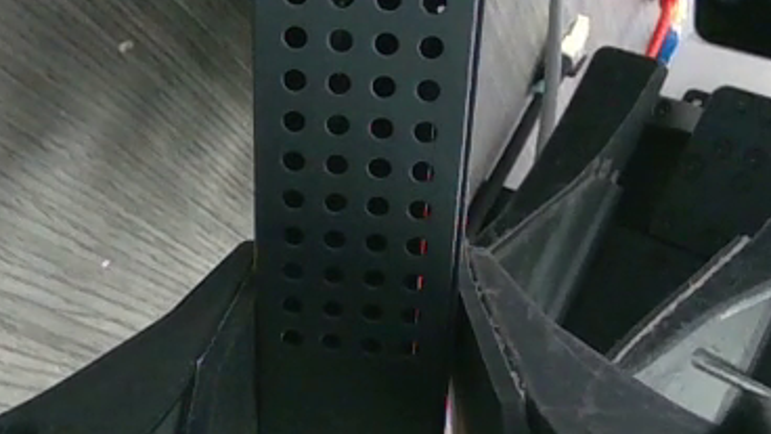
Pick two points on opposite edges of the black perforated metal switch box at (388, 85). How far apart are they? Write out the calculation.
True span ≈ 2.7 cm
Opposite edges: (257, 80), (472, 89)
Span in the image = sqrt((472 - 257)^2 + (89 - 80)^2) = 215 px
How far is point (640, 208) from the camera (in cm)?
26.8
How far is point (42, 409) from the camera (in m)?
0.077
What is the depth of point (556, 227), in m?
0.244
